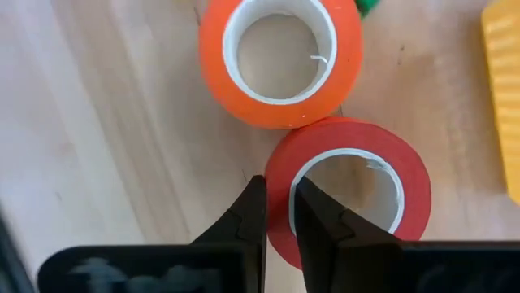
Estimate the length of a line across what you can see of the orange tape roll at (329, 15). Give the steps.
Actual size ≈ 5.7 cm
Edge pixels: (201, 64), (360, 64)
Size in the image = 360 − 201 = 159 px
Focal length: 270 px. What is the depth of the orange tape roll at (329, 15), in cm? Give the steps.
Distance = focal length × actual size / size in the image = 270 × 5.7 / 159 = 9.7 cm
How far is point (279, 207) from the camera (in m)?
0.096
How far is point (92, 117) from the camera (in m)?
0.131
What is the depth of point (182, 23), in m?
0.121
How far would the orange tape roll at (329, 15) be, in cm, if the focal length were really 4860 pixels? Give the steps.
Distance = focal length × actual size / size in the image = 4860 × 5.7 / 159 = 174.2 cm
